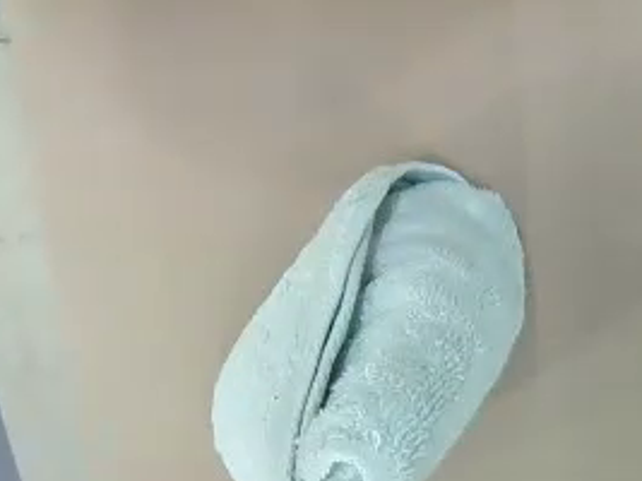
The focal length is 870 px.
1. How far into the scene is the spot at (140,270), counting from the camera? Tell me briefly.
43.3 cm from the camera.
2. The spot at (429,335) is it farther from camera than the spot at (607,309)?
No.
3. depth from camera for the spot at (441,157)
Answer in a sentence.
It's about 35.5 cm away.
4. Looking at this photo, what's the depth of the spot at (551,49)? Answer in a sentence.
I'd say 32.4 cm.
